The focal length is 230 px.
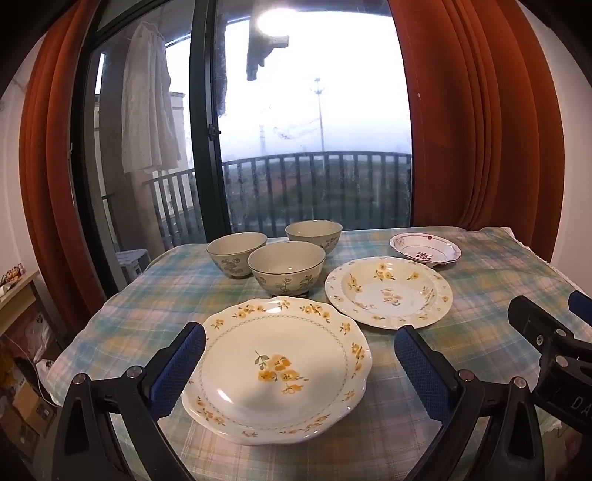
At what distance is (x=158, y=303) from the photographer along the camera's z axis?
374 mm

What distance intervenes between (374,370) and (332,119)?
723mm

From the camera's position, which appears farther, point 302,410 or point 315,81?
point 315,81

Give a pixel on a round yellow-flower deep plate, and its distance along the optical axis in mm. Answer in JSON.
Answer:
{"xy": [389, 292], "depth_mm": 356}

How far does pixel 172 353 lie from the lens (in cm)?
7.5

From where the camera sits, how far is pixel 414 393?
188 mm

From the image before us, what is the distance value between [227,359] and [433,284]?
1.062 feet

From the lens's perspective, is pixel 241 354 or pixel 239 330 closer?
pixel 241 354

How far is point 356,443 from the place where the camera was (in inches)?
5.91

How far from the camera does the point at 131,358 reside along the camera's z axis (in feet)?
0.80

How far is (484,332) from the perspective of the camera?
0.777 ft

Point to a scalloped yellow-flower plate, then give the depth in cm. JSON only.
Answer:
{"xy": [278, 370], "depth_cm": 23.4}

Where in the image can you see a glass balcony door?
[315, 148]

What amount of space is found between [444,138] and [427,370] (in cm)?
69.6

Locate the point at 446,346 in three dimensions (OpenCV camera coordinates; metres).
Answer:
(0.192, 0.114, 0.236)

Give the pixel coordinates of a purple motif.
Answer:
(424, 256)

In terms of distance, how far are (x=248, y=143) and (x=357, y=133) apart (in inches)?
14.72

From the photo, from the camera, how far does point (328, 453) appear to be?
14.5 cm

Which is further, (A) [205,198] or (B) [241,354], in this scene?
(A) [205,198]

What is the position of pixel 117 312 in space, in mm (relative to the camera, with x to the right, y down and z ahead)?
(-368, 109, 343)

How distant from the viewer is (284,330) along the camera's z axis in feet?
0.96
